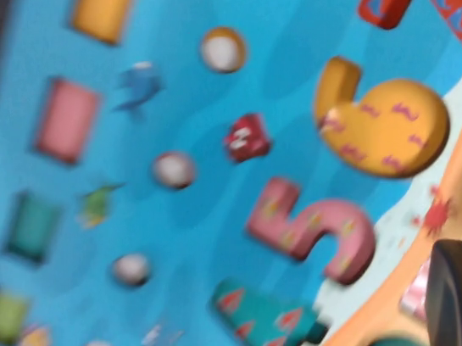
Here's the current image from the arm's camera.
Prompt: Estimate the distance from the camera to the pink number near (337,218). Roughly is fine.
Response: approx. 0.15 m

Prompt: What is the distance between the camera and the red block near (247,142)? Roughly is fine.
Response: approx. 0.15 m

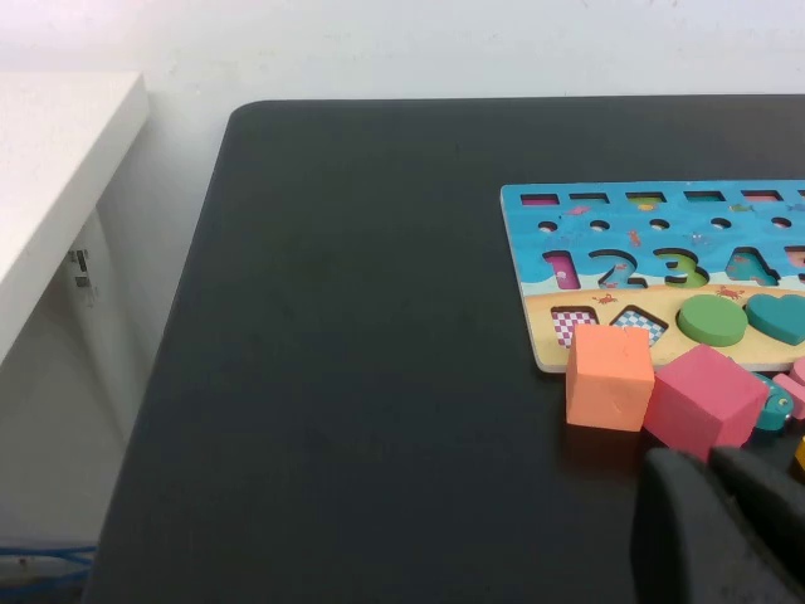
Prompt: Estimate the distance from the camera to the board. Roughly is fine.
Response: approx. 0.39 m

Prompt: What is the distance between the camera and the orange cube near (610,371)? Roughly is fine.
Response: approx. 0.29 m

